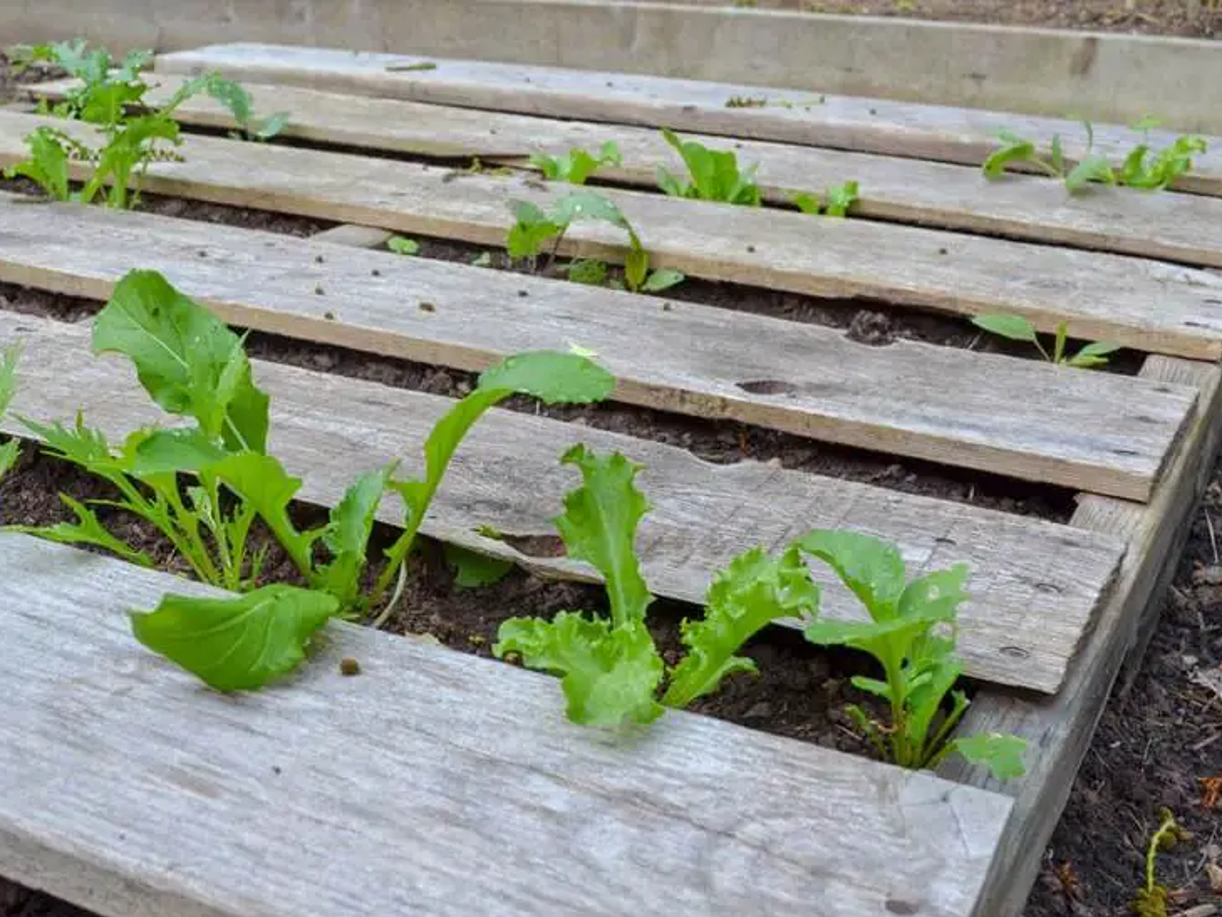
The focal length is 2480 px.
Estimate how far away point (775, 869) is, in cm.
96.7
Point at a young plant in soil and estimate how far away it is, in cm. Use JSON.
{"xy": [257, 486], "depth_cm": 109.6}
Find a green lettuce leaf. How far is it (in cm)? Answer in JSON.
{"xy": [237, 632], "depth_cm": 104.9}
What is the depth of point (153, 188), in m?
1.71
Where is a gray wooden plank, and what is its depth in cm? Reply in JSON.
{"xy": [662, 225], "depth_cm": 160.3}
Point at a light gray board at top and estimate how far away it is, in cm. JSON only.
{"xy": [716, 118], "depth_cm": 194.3}
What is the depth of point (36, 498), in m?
1.26
